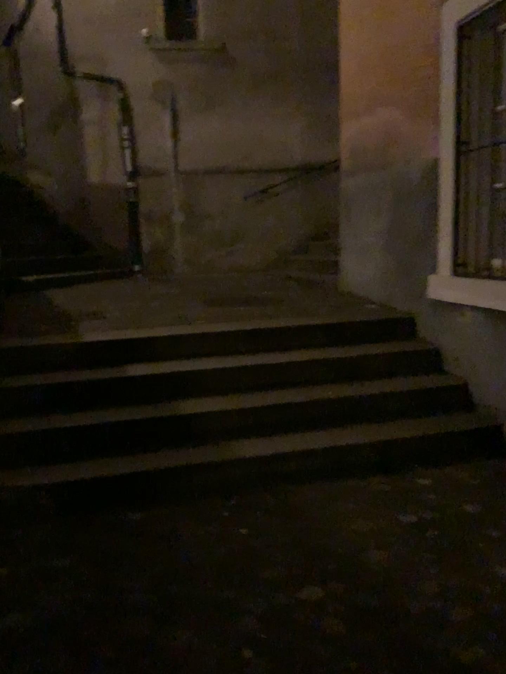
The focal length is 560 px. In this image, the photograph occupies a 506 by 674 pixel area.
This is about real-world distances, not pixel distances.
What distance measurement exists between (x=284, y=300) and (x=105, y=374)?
1838 mm

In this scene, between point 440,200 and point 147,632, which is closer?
point 147,632

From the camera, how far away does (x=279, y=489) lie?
8.73 feet

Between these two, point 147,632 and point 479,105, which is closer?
point 147,632

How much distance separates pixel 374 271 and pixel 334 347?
1045 mm

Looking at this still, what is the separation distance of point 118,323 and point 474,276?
2360 mm

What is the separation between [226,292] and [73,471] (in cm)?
259

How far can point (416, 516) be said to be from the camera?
7.84ft

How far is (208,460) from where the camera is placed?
9.11 ft

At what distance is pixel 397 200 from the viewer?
12.9 feet

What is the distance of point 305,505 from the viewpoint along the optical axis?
2.52 meters

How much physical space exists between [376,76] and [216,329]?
2.25 m

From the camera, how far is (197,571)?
6.73 feet

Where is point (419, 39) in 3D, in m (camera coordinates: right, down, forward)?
(1.06, -1.84, 3.58)

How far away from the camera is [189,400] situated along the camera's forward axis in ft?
10.3

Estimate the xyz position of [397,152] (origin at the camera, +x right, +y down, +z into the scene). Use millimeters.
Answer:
(1020, -1236, 3938)

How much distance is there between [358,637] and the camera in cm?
169

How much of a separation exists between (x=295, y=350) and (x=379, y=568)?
67.3 inches

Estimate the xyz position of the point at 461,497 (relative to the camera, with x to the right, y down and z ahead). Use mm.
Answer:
(944, 758, 2543)

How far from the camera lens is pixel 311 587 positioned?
6.36 ft
